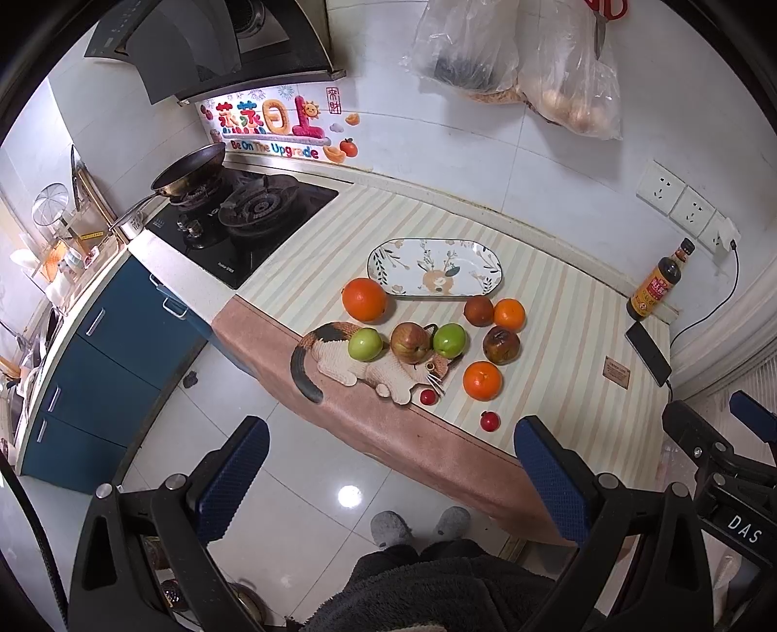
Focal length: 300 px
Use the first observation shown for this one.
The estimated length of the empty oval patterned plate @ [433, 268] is 11.3 inches.
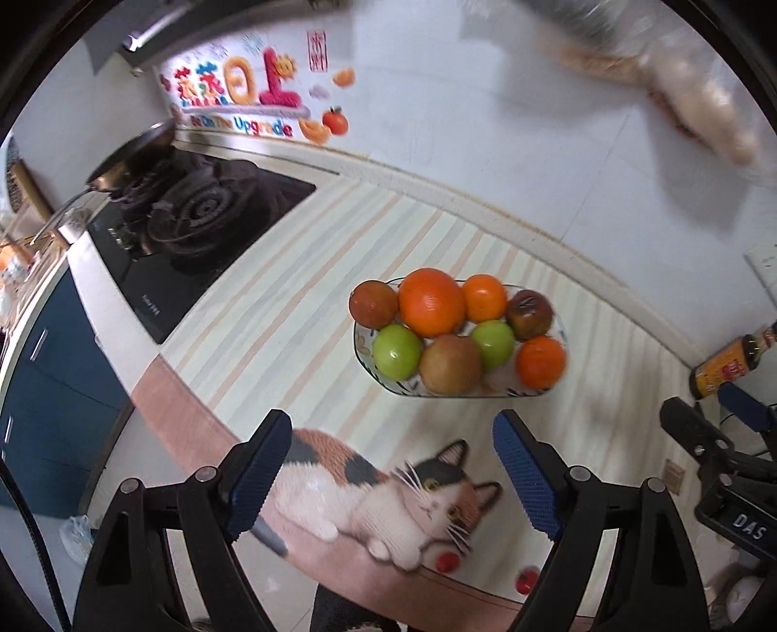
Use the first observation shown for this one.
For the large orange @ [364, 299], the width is 3.4 inches.
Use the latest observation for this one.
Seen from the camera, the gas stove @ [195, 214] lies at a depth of 18.1 inches.
